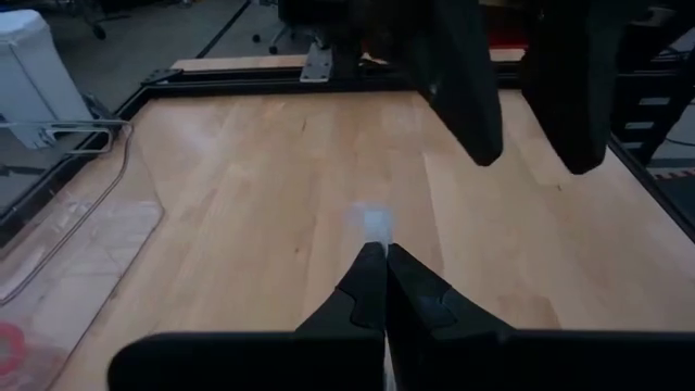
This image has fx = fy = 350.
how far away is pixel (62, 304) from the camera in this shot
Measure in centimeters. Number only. 32.7
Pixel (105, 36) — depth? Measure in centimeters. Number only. 347.3
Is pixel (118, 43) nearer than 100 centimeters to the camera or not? No.
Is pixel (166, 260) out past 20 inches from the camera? No.
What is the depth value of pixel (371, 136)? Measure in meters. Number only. 0.511
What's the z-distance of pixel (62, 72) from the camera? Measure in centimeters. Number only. 198.8
